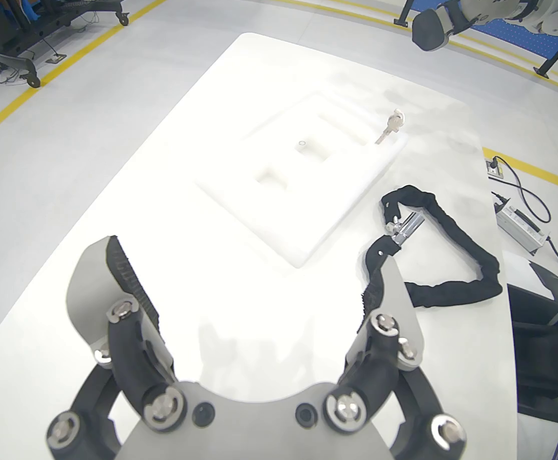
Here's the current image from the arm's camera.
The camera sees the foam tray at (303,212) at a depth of 313 mm.
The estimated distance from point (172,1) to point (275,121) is 2875 mm.
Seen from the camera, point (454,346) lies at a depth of 293 mm.
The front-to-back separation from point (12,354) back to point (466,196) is 237 mm.
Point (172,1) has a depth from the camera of 2190 mm.
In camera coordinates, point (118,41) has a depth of 1706 mm.
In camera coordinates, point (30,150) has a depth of 1088 mm.
